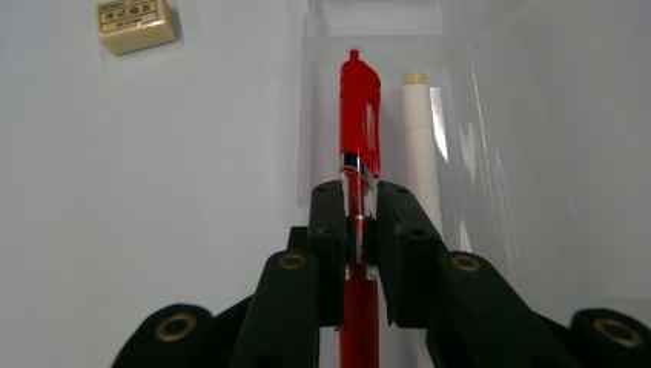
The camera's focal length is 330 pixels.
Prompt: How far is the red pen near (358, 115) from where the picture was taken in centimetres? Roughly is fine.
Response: 10 centimetres

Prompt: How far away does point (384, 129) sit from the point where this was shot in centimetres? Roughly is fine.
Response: 15 centimetres

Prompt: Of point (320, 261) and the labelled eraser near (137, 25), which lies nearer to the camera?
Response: point (320, 261)

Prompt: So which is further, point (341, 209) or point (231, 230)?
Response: point (231, 230)

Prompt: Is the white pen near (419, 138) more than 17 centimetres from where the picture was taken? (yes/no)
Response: no

